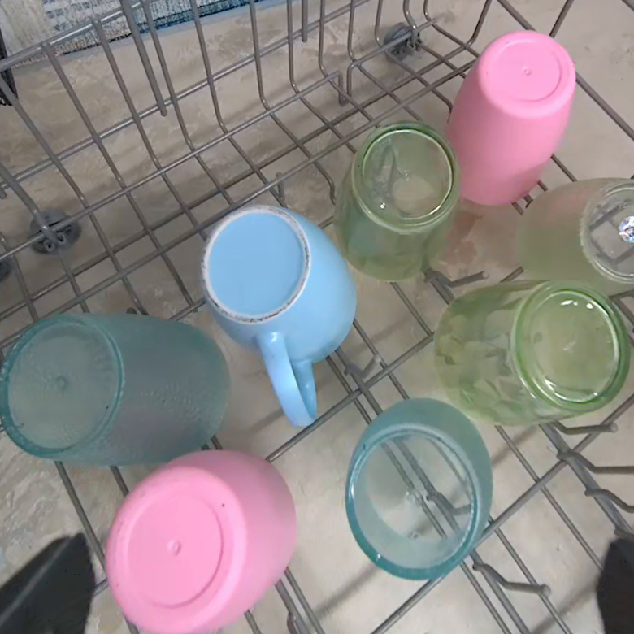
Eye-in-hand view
[request] If every pixel's y is replaced by the image height minus y, which side of the pink cup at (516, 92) does the light-blue mug land on, left or right?
Options: right | left
[reply] left
[request] If the robot turned its wrist camera as little as possible so that the pink cup ended up dead centre, would it turn right or left?
Options: right | left
[reply] right
[request] With pixel rows counted downward from the top edge, which has the larger row number, the light-blue mug or the pink cup?
Options: the light-blue mug | the pink cup
[reply] the light-blue mug
